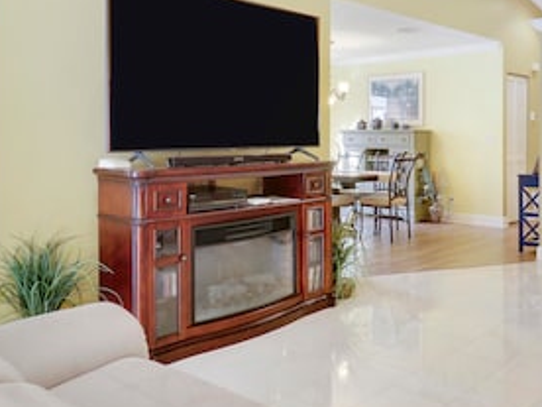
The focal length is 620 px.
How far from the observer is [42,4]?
3.32 meters

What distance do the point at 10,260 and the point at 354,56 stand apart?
671 cm

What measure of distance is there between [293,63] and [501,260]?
9.89 ft

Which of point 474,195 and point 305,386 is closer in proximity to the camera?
point 305,386

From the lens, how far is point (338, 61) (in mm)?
9555

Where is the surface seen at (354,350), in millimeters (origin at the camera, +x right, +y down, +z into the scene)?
(480, 820, 3538)

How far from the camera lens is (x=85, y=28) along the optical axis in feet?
11.5

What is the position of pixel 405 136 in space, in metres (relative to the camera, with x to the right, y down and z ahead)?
(1.85, -0.92, 8.34)

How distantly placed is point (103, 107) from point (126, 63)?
35 cm

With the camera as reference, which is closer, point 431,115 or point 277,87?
point 277,87

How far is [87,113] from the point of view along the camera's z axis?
3546 mm

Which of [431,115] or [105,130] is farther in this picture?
[431,115]

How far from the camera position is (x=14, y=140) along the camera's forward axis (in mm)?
3305

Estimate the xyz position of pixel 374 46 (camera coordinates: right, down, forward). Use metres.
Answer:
(1.38, -2.08, 8.03)

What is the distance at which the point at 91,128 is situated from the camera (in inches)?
140

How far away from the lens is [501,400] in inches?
110

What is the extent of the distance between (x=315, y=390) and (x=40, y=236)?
1.64m

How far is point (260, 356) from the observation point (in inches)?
139

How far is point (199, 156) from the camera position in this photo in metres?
3.70

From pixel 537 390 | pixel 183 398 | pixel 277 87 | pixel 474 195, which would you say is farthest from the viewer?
pixel 474 195

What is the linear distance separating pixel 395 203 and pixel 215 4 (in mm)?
4088

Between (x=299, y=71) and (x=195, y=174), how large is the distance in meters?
1.35

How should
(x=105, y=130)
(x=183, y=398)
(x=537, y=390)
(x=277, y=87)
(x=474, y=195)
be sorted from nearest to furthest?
(x=183, y=398) → (x=537, y=390) → (x=105, y=130) → (x=277, y=87) → (x=474, y=195)
